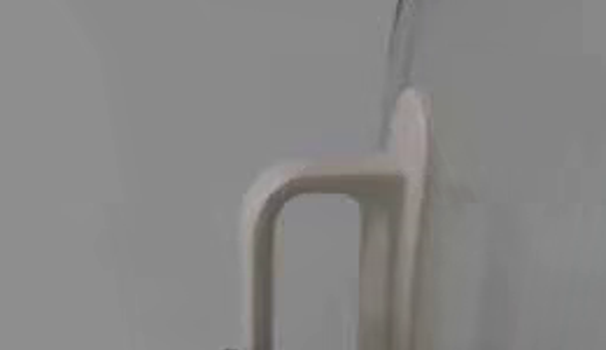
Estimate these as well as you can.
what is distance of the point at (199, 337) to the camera 0.522 metres
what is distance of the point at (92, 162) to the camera 0.494 metres
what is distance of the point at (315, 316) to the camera 0.522 metres
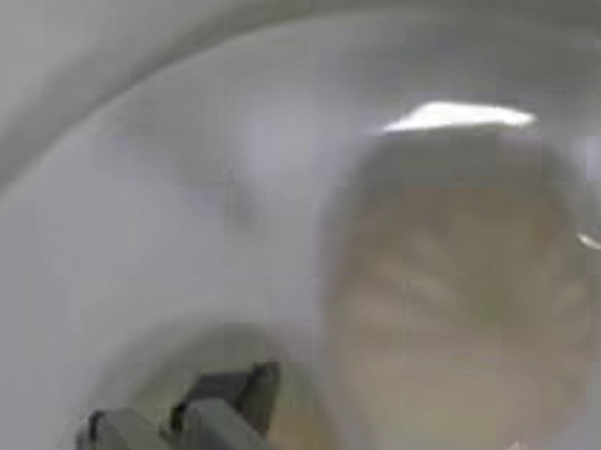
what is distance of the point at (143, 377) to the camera 0.261 metres
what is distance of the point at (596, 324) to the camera 0.260 metres
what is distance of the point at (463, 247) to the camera 0.258 metres
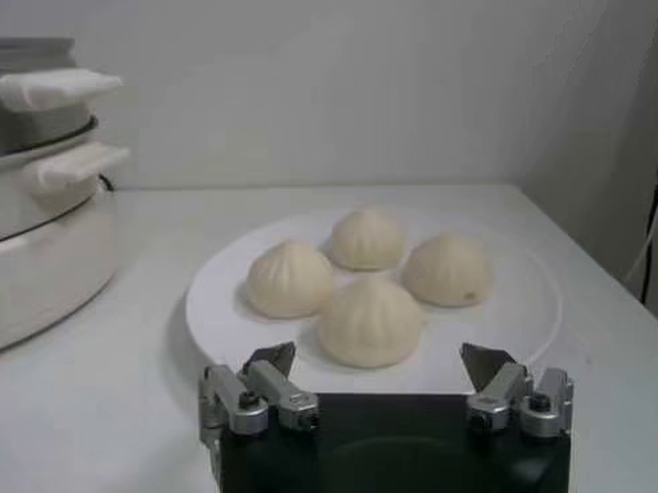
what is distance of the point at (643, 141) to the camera 0.671 metres
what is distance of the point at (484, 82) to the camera 0.632 metres
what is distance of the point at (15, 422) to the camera 0.305 metres
